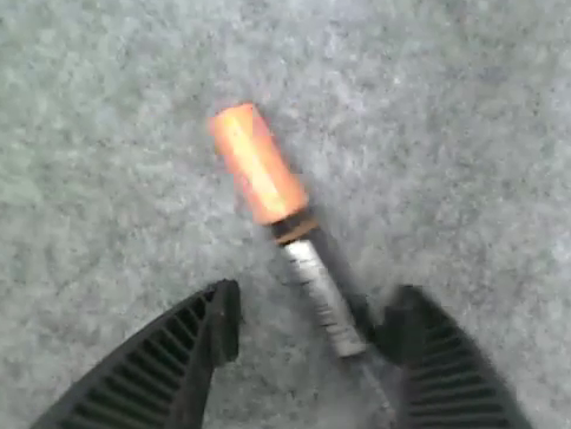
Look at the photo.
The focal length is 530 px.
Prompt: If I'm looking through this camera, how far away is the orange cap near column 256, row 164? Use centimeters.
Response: 10.4cm

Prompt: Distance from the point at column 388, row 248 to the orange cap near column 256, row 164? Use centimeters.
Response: 3.3cm

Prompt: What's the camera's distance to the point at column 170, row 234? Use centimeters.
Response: 10.2cm

